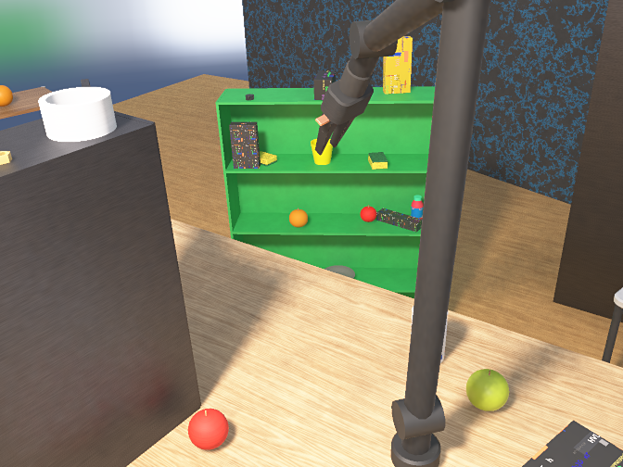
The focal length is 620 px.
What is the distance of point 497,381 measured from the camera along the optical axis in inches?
42.66

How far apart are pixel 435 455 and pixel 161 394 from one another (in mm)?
464

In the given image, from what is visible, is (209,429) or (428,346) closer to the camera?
(428,346)

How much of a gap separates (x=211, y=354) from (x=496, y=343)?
589 millimetres

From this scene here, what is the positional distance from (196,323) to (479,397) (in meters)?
0.629

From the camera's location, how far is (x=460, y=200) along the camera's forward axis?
2.431 feet

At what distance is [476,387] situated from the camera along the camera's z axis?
108.5 cm

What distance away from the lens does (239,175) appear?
8.277 ft

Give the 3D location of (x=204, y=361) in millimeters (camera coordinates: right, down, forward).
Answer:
(-218, 261, 1259)

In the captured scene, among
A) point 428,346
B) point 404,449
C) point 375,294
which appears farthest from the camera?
point 375,294

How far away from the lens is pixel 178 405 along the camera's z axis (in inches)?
43.05

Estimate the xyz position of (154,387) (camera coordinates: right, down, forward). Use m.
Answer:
(-0.263, 0.258, 1.033)

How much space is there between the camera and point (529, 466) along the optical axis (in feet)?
3.235

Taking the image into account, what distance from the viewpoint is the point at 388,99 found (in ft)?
7.087

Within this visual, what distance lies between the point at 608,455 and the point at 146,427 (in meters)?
0.762

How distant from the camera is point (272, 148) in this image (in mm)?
2454

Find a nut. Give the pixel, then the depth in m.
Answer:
[1,157], 0.760 m

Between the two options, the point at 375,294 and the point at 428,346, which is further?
the point at 375,294
